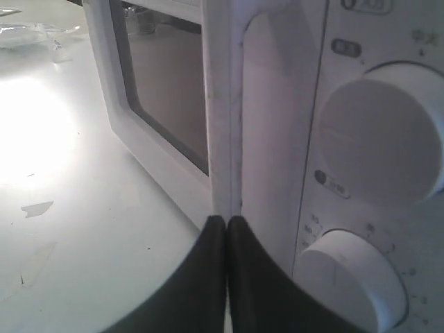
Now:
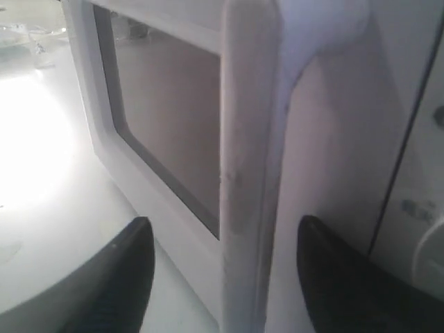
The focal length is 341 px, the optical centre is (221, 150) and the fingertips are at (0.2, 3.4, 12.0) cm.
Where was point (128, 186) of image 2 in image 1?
[142, 152]
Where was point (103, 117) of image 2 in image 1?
[118, 94]
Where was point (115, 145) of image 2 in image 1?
[130, 117]
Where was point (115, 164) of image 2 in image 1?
[130, 134]
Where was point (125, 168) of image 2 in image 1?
[139, 136]
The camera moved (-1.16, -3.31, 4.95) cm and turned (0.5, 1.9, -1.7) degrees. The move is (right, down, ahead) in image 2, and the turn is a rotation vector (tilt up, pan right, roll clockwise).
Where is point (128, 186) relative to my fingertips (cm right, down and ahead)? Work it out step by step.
Match in image 1: (142, 152)
Lens distortion: small
Corrected for the turn = (142, 152) rotated by (-0.5, -1.9, 1.7) degrees = (130, 152)
Shift in y = 152 - 186 = -34 px
Pixels from centre = 152 - 150 = 2 px
Depth = (focal length * move down - pixels from centre * move ahead) / shift = (341 * (-3.31) - 2 * 4.95) / (-34) = (-1128.71 - 9.9) / (-34) = -1138.61 / (-34) = 33.5 cm
Right of the camera = (x - centre x) * depth / focal length = (128 - 221) * 33.5 / 341 = -9.1 cm
Down from the camera = (y - centre y) * depth / focal length = (186 - 150) * 33.5 / 341 = 3.5 cm
From the fingertips = (right, down, depth) - fingertips = (-9.1, 3.5, 33.5) - (0.2, 3.4, 12.0) = (-9.3, 0.1, 21.5) cm
Between the fingers? no
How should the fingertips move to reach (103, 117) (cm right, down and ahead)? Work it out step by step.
Match in image 1: (118, 94)
Lens distortion: small
Corrected for the turn = (118, 94) rotated by (-0.5, -1.9, 1.7) degrees = (107, 93)
Shift in y = 93 - 117 = -24 px
Pixels from centre = 93 - 150 = -57 px
Depth = (focal length * move down - pixels from centre * move ahead) / shift = (341 * (-3.31) - (-57) * 4.95) / (-24) = (-1128.71 - (-282.15)) / (-24) = -846.56 / (-24) = 35.3 cm
Right of the camera = (x - centre x) * depth / focal length = (103 - 221) * 35.3 / 341 = -12.2 cm
Down from the camera = (y - centre y) * depth / focal length = (117 - 150) * 35.3 / 341 = -3.4 cm
From the fingertips = (right, down, depth) - fingertips = (-12.2, -3.4, 35.3) - (0.2, 3.4, 12.0) = (-12.4, -6.8, 23.3) cm
Between the fingers? no
